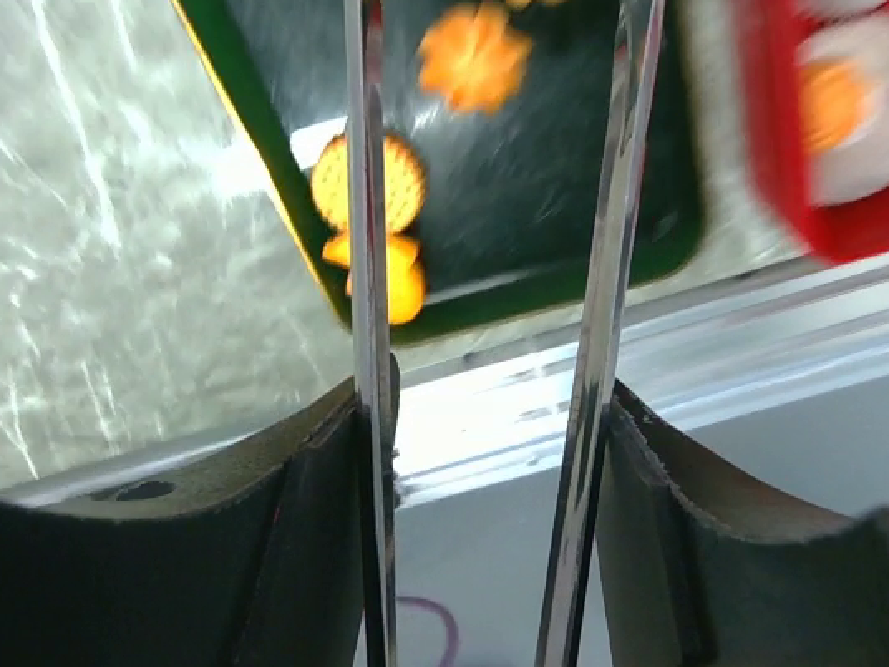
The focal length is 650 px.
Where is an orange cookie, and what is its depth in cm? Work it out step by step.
Position in the image: (473, 55)
Endpoints: (436, 21), (510, 95)
Size in the image = √((510 − 436)² + (95 − 21)²) = 105 px
Actual size ≈ 4.1 cm
Depth = focal length × actual size ÷ size in the image = 650 × 4.1 ÷ 105 = 25.4 cm
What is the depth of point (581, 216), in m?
0.31
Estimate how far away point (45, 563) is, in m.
0.04
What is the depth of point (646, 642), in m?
0.08
